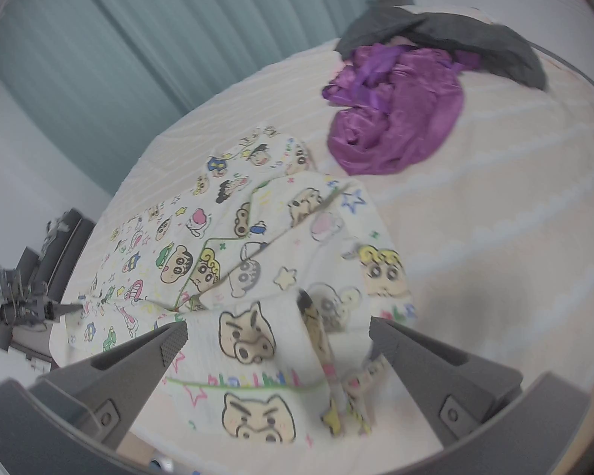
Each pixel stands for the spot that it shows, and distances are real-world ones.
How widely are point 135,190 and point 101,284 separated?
402 millimetres

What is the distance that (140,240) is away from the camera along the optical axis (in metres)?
0.324

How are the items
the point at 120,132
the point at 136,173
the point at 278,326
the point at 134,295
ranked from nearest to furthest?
the point at 278,326 → the point at 134,295 → the point at 136,173 → the point at 120,132

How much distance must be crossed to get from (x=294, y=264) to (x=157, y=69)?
1.719 metres

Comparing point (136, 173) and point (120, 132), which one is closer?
point (136, 173)

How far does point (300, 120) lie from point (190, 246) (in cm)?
28.6

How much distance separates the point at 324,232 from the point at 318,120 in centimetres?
22.4

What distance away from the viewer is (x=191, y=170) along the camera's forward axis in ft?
1.295

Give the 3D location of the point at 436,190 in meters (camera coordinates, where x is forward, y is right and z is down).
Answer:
(0.161, 0.133, -0.042)

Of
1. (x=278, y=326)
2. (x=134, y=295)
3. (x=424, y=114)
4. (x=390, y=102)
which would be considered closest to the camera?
(x=278, y=326)

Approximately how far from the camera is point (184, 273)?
21.9 centimetres

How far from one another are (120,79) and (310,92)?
168.1 centimetres

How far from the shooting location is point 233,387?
10.9cm

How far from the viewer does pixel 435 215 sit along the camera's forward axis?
15.1 centimetres

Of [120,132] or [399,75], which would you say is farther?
[120,132]

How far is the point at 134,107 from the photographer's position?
103.5 cm

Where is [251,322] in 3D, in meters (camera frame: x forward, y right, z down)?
(0.124, -0.029, 0.058)

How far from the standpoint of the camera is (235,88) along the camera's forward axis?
2.585 ft

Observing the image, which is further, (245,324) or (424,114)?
(424,114)

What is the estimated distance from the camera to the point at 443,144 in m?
0.182

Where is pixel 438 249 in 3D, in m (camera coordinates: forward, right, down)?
(0.136, 0.112, 0.010)

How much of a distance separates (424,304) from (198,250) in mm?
248

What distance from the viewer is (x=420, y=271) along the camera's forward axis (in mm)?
134
